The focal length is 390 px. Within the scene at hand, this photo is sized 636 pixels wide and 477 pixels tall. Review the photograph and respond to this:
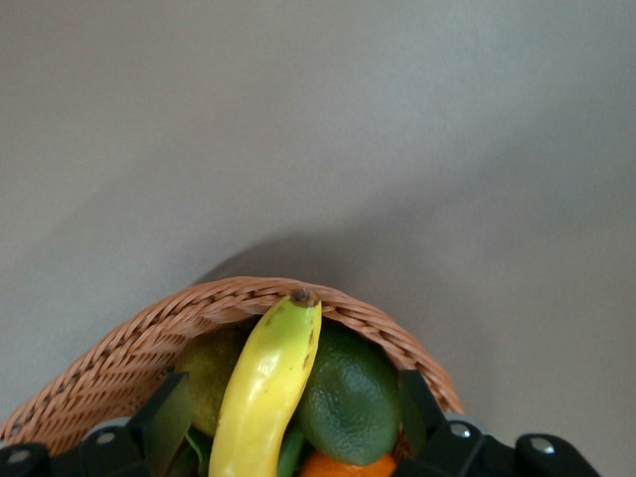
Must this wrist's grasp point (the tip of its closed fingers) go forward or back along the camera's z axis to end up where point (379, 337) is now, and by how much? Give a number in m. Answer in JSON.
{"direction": "forward", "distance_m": 0.044}

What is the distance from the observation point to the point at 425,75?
25.6 cm

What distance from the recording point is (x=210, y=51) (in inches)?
10.13

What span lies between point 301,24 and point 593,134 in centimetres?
21.0

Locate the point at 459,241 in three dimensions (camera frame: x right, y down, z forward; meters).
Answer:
(0.098, 0.001, 0.269)

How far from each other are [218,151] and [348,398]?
7.08 inches

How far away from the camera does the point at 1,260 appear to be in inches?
10.97

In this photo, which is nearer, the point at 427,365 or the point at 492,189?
the point at 427,365

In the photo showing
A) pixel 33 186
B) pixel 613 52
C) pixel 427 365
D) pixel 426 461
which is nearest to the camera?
pixel 426 461

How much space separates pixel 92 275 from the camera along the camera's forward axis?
0.278 meters

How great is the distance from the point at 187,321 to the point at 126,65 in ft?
0.589

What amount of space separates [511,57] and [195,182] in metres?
0.229

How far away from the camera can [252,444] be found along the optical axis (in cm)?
19.1

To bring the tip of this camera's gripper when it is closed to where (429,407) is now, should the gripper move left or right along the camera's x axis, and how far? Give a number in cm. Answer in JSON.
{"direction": "right", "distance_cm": 4.5}

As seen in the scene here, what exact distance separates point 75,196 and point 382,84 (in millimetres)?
228

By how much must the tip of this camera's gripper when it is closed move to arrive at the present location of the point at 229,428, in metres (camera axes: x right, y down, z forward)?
(-0.035, 0.034, 0.026)

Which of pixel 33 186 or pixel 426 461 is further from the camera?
pixel 33 186

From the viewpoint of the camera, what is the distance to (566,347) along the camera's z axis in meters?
0.278

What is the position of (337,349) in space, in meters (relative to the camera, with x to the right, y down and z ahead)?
(0.010, 0.062, 0.217)

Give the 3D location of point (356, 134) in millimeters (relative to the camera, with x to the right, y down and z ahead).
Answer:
(24, -72, 262)

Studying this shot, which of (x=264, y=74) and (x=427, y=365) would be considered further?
(x=264, y=74)

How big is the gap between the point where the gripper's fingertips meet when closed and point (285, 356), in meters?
0.020

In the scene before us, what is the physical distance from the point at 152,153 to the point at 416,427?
23.9cm

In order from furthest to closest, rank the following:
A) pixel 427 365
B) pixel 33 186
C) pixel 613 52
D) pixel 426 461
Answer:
pixel 33 186
pixel 613 52
pixel 427 365
pixel 426 461

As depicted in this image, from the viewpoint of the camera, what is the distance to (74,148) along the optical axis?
267 millimetres

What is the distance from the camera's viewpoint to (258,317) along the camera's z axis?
0.243 meters

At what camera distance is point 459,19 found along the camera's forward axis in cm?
25.0
